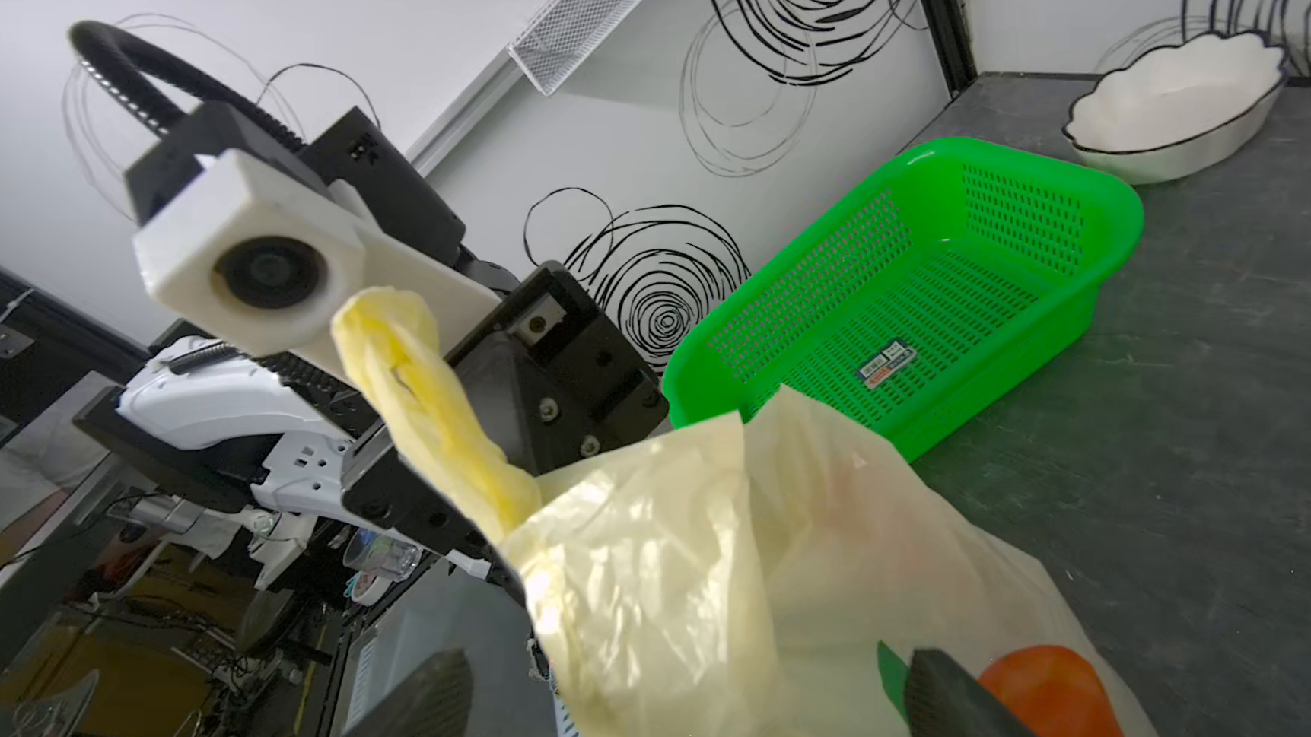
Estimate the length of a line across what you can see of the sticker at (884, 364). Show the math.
Real size ≈ 5.5 cm
Edges: (863, 383), (908, 345)
Size in pixels = sqrt((908 - 863)^2 + (383 - 345)^2) = 59 px
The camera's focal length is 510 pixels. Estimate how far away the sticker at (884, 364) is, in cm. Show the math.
Depth = focal length * real size / size in pixels = 510 * 5.5 / 59 = 47.5 cm
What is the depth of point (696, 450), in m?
0.100
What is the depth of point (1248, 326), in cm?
34.7
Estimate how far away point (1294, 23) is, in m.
0.432
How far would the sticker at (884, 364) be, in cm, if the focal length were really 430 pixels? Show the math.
Depth = focal length * real size / size in pixels = 430 * 5.5 / 59 = 40.1 cm
